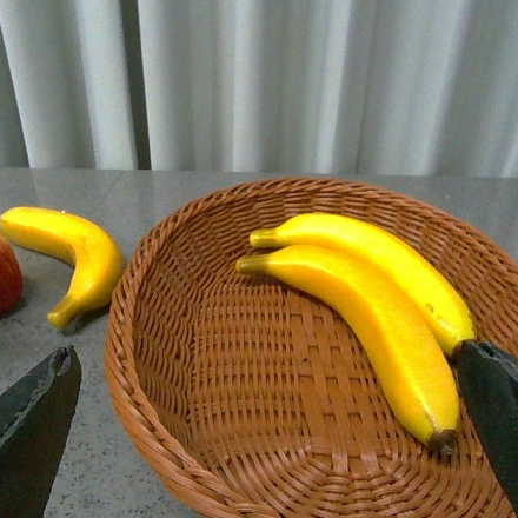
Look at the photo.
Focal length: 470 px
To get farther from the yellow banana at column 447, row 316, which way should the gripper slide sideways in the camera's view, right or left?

left

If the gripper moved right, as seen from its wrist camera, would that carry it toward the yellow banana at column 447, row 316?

yes

